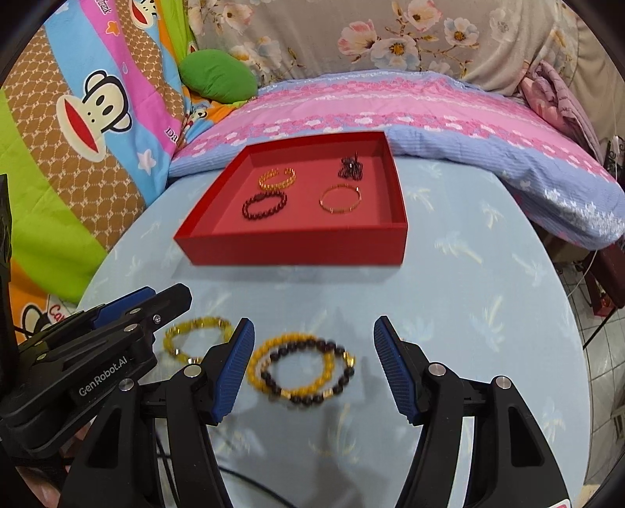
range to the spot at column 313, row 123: 0.45m.
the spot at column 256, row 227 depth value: 0.30m.
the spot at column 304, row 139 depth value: 0.37m.
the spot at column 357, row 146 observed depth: 0.36m.
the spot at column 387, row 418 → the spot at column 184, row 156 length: 0.63m.
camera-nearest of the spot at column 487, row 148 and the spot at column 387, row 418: The spot at column 387, row 418.
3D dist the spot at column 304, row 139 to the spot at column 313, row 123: 0.12m.
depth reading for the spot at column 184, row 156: 0.49m.
